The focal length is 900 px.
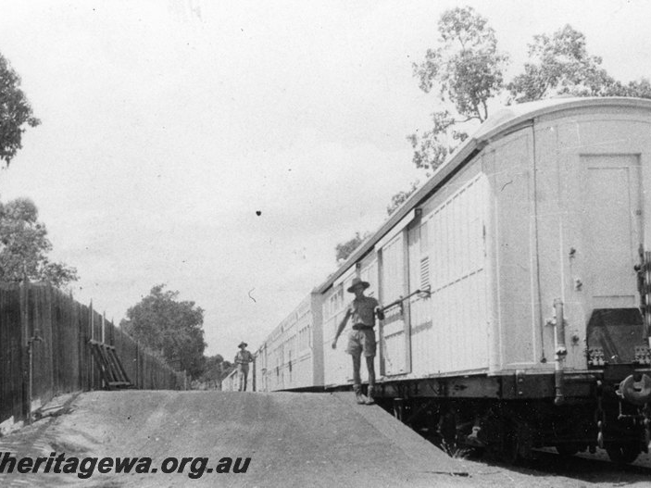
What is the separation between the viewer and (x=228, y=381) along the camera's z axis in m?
50.9

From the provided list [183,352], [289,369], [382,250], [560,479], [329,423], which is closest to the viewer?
[560,479]

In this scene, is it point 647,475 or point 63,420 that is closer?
point 647,475

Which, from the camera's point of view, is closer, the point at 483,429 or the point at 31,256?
the point at 483,429

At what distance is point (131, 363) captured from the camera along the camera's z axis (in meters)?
26.4

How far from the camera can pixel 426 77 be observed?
21.9 m

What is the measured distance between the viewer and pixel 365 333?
1297cm

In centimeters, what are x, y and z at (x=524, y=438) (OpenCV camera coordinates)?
(217, 212, 985)

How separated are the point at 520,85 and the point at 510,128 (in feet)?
36.9

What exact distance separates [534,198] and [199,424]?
5015 millimetres

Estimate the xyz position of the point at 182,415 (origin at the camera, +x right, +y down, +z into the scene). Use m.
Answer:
(-1.87, 2.25, 11.84)

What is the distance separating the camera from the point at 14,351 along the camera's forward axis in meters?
11.5

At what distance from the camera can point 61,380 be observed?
14739 millimetres

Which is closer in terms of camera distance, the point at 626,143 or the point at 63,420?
the point at 626,143

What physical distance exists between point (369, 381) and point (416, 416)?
3.87 ft

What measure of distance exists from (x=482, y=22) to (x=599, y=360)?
44.6 feet

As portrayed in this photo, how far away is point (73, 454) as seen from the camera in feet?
33.6

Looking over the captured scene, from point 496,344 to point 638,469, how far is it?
8.46ft

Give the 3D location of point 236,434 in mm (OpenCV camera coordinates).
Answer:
(-1050, 2254, 10660)

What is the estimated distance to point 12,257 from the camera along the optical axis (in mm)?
28043

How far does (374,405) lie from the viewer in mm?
12665

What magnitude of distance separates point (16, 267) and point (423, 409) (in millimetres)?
18781

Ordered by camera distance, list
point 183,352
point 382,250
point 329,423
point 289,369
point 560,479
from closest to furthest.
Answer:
1. point 560,479
2. point 329,423
3. point 382,250
4. point 289,369
5. point 183,352
